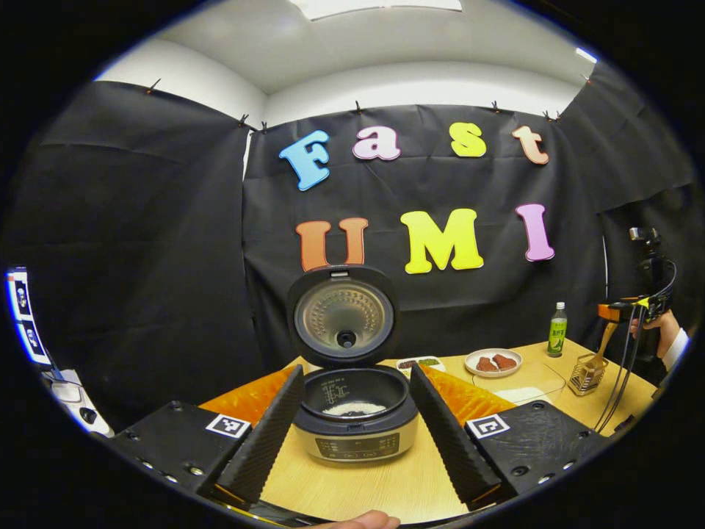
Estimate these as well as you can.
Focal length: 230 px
Query: Which is it in the photo: is the bottle to the left or to the right of the rice cooker?
Result: right
Query: if the fingers only open to 0.33 m, is the lid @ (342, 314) narrow enough for them? True or false?
Result: True.
Query: In screen terms, is the rice cooker up or down from the lid?
Result: down
Query: Which way across the photo must the lid be dragged so that it reaches the bottle? Answer right or left.
Result: right
Query: Which is true of the rice cooker compared with the lid: it is farther from the camera, or it is closer to the camera?
Result: closer
Query: Destination is the bottle. Moving the rice cooker there: closer to the camera or farther from the camera?
Result: farther
